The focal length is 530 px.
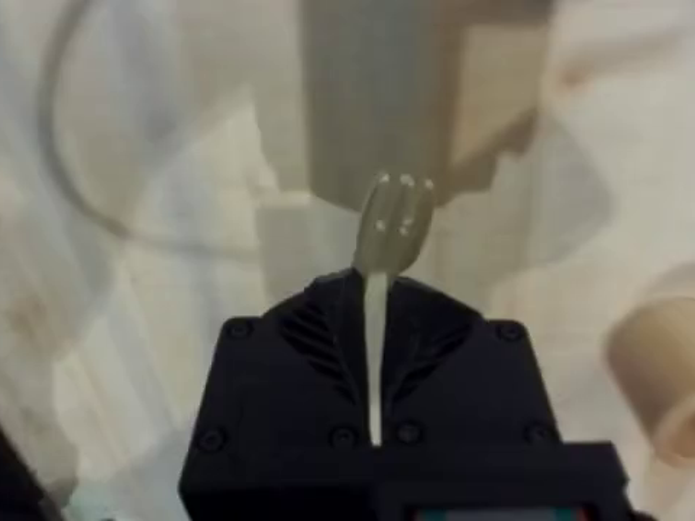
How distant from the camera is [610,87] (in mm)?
198

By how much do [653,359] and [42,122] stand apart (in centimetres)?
27.8

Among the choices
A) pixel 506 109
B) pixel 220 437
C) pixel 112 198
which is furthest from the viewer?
pixel 112 198

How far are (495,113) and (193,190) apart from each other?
0.418 feet

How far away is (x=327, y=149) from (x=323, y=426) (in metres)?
0.13

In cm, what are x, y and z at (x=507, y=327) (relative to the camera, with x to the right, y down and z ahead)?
(4.3, 1.8, 14.0)

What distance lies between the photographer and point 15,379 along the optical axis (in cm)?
28.9

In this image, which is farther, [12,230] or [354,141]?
[12,230]

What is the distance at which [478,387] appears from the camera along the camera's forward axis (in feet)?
0.40

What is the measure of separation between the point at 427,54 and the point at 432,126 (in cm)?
2.8

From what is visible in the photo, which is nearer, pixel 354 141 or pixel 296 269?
pixel 354 141

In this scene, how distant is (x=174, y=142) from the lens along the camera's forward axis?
8.38 inches

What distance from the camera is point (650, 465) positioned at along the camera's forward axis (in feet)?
1.09

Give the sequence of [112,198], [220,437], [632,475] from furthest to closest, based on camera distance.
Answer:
[632,475]
[112,198]
[220,437]

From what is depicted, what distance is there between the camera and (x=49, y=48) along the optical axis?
193 millimetres

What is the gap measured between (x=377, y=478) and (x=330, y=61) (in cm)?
14.9

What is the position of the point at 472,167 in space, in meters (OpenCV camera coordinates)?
(0.052, -0.039, 0.217)

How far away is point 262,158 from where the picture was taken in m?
0.22

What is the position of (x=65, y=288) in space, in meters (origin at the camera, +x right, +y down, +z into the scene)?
(-0.132, 0.013, 0.254)

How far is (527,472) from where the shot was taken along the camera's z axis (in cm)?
9.7

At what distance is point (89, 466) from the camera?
329 millimetres

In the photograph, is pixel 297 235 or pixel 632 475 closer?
pixel 297 235

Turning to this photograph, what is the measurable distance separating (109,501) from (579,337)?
1.008ft
